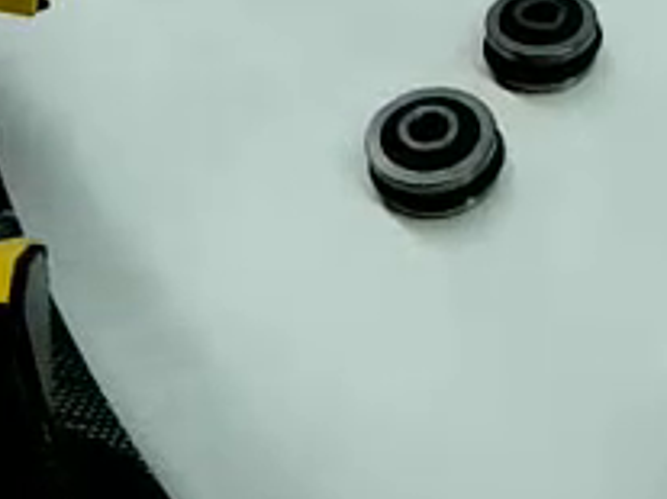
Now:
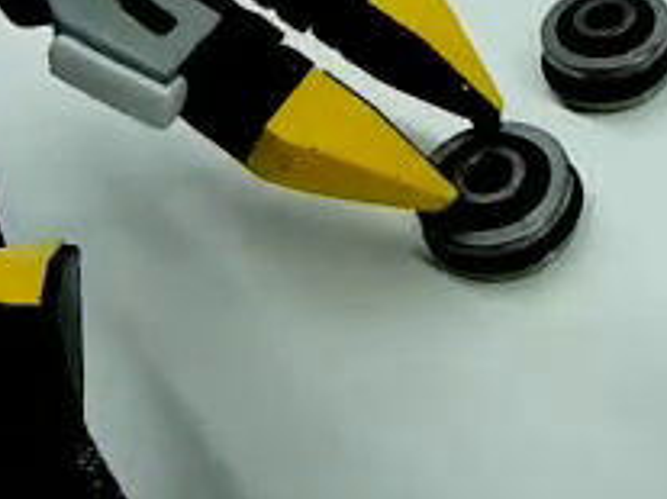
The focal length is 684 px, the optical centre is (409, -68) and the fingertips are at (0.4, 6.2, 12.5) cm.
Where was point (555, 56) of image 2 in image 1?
[495, 39]
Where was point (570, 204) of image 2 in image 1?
[492, 160]
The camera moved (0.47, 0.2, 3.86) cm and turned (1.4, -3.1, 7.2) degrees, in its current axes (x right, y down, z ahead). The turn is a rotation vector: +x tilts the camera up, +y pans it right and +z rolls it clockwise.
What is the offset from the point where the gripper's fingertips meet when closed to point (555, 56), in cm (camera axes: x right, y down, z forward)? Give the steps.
Match in image 1: (495, 39)
Lens distortion: too large to triangulate
Depth ≈ 19.8 cm
Right of the camera ≈ 4.4 cm
Down from the camera ≈ 3.7 cm
Offset = (right, down, depth) − fingertips = (4.4, 3.7, 19.8) − (0.4, 6.2, 12.5) = (4.0, -2.5, 7.3) cm
Between the fingers? no
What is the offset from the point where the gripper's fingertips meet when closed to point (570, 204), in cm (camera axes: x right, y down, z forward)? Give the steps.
Match in image 1: (492, 160)
Lens distortion: too large to triangulate
Depth ≈ 15.6 cm
Right of the camera ≈ 4.0 cm
Down from the camera ≈ 6.7 cm
Offset = (right, down, depth) − fingertips = (4.0, 6.7, 15.6) − (0.4, 6.2, 12.5) = (3.6, 0.5, 3.1) cm
Between the fingers? no
